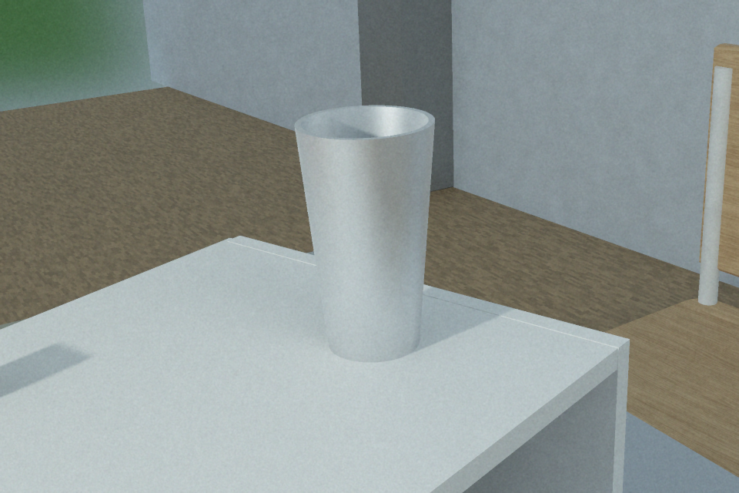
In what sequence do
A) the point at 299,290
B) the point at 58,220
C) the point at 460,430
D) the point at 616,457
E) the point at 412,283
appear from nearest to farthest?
the point at 460,430 → the point at 412,283 → the point at 616,457 → the point at 299,290 → the point at 58,220

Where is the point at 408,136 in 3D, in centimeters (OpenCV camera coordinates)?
(1.7, -4.9, 49.4)

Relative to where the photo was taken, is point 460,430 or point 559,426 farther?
point 559,426

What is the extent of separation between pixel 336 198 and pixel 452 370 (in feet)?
0.330

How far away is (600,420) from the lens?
1.840ft

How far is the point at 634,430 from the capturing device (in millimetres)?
790

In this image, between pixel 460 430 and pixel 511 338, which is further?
pixel 511 338

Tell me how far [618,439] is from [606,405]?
0.021m

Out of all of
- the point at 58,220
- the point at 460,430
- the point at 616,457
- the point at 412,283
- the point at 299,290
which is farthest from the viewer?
the point at 58,220

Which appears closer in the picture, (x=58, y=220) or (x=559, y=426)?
(x=559, y=426)

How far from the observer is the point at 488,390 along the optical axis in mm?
506

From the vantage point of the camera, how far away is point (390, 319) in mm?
529

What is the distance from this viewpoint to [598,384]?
0.555 m

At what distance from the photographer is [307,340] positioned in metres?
0.564

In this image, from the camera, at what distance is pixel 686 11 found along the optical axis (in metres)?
2.812

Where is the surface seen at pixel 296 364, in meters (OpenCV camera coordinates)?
(-0.036, 0.058, 0.538)

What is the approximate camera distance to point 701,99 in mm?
2836

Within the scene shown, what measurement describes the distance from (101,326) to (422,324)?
172 mm

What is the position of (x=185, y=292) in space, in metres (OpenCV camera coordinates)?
(-0.106, 0.026, 0.631)

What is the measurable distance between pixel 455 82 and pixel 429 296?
3.102 metres

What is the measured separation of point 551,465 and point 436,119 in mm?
3130

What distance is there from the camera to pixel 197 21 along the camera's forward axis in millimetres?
5107

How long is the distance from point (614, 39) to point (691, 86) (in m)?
0.286
